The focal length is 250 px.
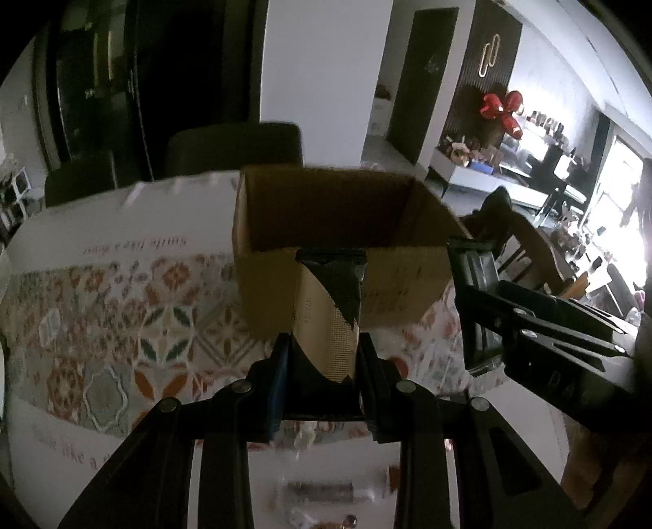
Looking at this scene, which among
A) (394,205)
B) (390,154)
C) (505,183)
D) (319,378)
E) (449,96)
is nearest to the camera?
(319,378)

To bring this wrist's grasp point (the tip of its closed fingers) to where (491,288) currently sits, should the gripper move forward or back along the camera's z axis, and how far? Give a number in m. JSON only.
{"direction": "forward", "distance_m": 0.022}

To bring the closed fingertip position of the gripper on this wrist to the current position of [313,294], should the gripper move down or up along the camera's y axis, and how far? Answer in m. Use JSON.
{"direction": "up", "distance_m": 0.026}

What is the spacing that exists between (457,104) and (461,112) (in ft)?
0.321

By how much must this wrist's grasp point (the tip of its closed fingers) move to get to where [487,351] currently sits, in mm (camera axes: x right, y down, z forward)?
(109, 15, 5)

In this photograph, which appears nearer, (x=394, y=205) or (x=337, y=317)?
(x=337, y=317)

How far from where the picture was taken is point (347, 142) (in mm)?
1277

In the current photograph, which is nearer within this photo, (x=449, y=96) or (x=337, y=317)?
(x=337, y=317)

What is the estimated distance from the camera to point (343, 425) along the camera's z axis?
0.237 meters

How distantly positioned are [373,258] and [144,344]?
29.8 cm

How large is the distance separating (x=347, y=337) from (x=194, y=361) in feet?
0.770

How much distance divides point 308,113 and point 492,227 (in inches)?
40.72

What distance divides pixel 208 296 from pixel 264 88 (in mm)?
1136

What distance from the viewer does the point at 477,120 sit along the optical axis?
1826mm

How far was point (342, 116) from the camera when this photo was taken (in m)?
1.144

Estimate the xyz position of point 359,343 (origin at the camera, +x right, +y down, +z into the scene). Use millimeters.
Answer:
(16, 30, 110)

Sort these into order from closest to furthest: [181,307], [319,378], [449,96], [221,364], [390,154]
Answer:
[319,378] < [221,364] < [181,307] < [449,96] < [390,154]

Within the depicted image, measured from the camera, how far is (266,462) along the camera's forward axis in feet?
0.653

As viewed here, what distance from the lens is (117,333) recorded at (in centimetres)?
25.7

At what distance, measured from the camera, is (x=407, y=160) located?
2.690 metres

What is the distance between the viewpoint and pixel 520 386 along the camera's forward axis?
0.273 m

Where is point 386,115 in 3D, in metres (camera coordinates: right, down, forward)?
(0.861, -2.202, 2.837)

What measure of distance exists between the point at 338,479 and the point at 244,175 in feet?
1.132

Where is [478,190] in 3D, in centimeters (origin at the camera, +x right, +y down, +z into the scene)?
(157.7, -88.1, 208.7)

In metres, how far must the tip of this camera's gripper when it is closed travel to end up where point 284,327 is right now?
0.148

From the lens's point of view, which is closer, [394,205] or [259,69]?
[394,205]

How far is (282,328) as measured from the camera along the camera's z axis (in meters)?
0.272
